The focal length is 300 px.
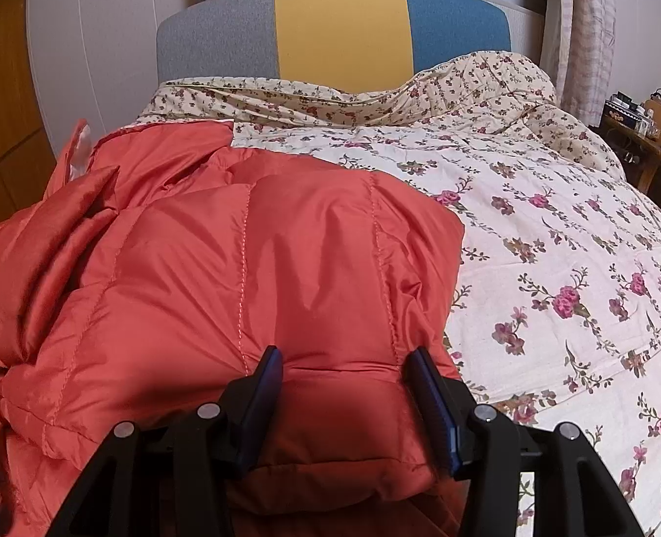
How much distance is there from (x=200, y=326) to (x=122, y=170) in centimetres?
17.5

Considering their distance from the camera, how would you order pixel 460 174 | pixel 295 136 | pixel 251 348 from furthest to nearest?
pixel 295 136, pixel 460 174, pixel 251 348

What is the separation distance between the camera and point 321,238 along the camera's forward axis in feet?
0.439

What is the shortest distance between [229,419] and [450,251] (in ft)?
0.417

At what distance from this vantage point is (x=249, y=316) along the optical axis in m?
0.118

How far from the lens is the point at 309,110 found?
72.5cm

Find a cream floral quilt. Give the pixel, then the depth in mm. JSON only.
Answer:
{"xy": [564, 248], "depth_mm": 178}

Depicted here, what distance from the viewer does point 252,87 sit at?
68.6 centimetres

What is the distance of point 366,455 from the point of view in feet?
0.254

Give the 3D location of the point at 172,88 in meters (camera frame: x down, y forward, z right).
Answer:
(-0.534, 0.683, -0.468)

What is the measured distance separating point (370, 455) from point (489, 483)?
4.1cm

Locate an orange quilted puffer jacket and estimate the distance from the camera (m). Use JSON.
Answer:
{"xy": [256, 268], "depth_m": 0.129}

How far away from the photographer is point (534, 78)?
641 millimetres

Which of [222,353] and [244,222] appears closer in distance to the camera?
[222,353]

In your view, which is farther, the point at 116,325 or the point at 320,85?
the point at 320,85

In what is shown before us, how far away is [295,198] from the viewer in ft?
0.479

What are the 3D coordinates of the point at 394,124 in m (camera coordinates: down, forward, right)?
(-0.394, 0.744, 0.170)

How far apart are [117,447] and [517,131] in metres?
0.993

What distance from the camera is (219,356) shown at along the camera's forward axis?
0.108m
